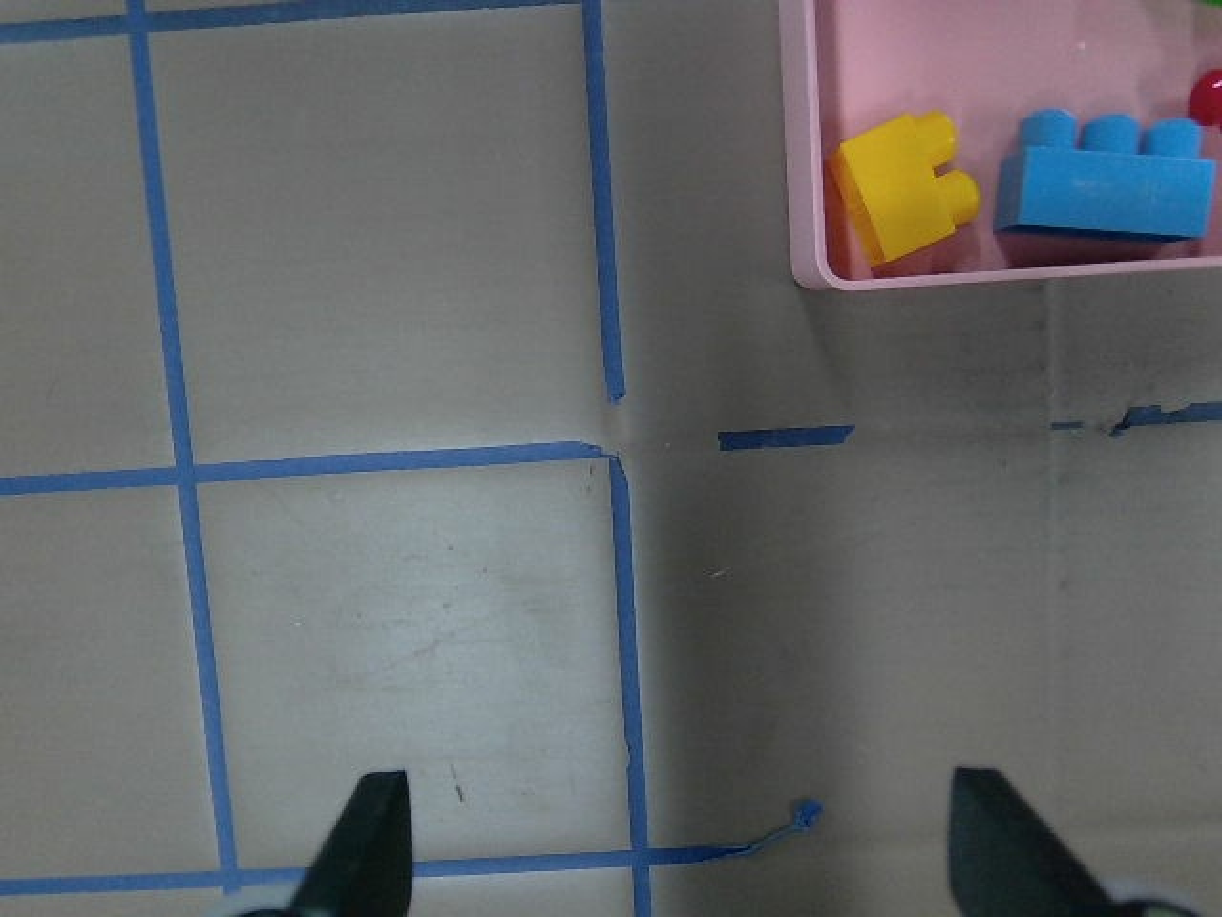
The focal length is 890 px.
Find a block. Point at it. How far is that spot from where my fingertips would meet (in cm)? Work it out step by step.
Where the fingertips would meet: pixel (684, 779), depth ≈ 16.0 cm
Block: pixel (1121, 182), depth ≈ 43.5 cm
Ahead = object depth − fingertip depth = 43.5 − 16.0 = 27.5 cm
Right of the fingertips ≈ 23.7 cm
Down from the fingertips ≈ -19.5 cm
Total distance = √(ahead² + right² + down²) = √(27.5² + 23.7² + (-19.5)²) = 41.2 cm
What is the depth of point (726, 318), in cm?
48.0
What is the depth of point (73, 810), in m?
0.513
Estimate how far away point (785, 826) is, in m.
0.511
